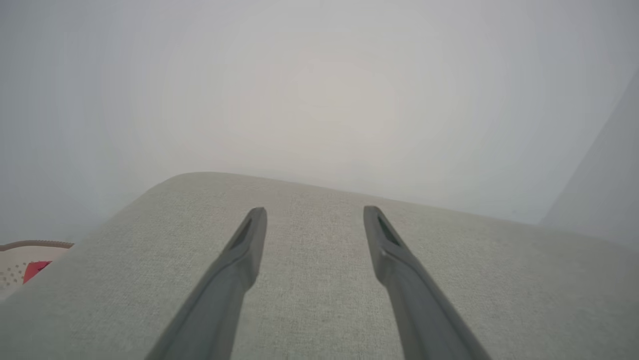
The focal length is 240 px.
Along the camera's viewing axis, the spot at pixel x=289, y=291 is 25.9 cm out.
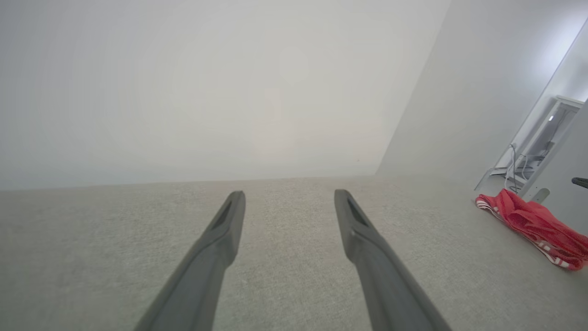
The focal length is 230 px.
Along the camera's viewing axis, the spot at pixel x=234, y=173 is 53.3 cm out.
